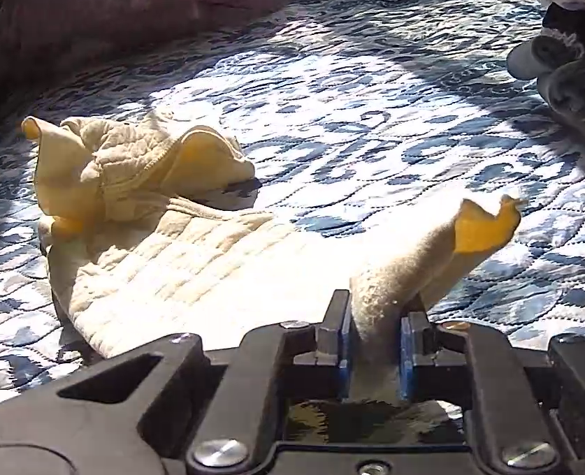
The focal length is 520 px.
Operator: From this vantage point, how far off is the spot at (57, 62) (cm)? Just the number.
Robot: 107.8
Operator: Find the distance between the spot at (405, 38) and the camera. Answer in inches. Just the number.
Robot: 33.2
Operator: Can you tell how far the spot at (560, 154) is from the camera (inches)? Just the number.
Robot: 18.7
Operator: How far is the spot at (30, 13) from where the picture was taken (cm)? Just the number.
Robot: 100.4
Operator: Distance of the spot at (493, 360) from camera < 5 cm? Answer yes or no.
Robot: no
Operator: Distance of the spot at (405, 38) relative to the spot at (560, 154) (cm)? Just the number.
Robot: 46.0
